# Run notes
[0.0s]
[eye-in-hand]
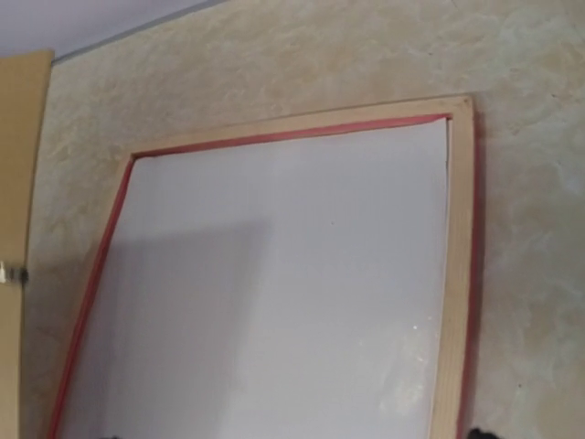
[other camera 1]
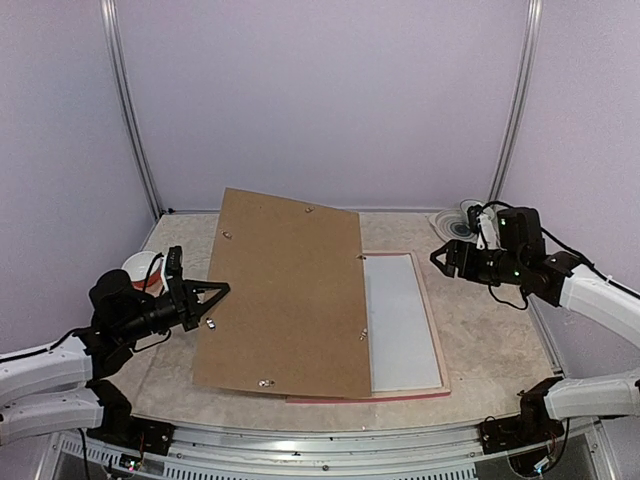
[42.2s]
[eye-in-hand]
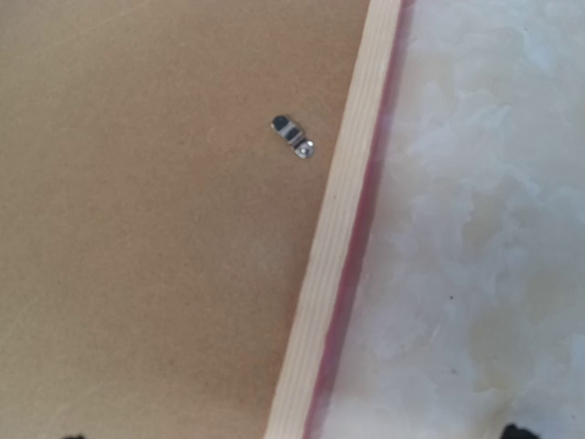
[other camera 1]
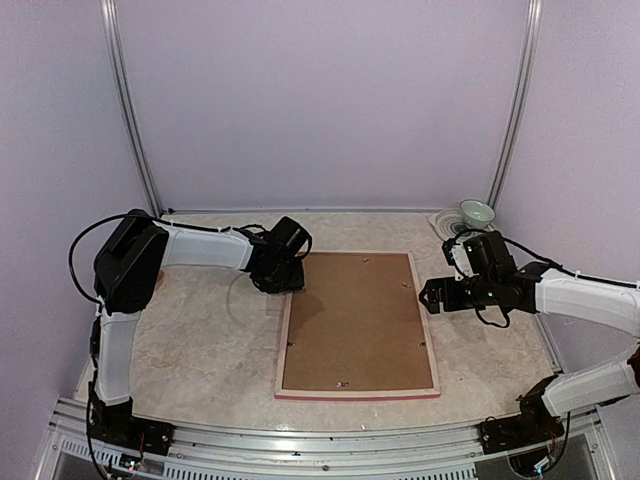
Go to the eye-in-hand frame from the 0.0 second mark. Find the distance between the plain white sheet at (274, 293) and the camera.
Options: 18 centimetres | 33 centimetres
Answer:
33 centimetres
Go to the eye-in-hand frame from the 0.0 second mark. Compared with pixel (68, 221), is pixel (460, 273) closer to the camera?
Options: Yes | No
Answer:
Yes
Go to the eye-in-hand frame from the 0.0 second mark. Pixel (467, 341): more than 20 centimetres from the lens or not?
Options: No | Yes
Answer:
Yes
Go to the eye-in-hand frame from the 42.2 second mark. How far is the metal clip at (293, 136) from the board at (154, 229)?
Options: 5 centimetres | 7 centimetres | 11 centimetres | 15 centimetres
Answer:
7 centimetres
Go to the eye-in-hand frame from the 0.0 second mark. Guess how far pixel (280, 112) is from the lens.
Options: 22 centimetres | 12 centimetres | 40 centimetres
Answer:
40 centimetres
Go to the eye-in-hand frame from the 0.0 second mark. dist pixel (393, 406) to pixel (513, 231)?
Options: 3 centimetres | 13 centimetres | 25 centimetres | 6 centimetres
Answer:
13 centimetres
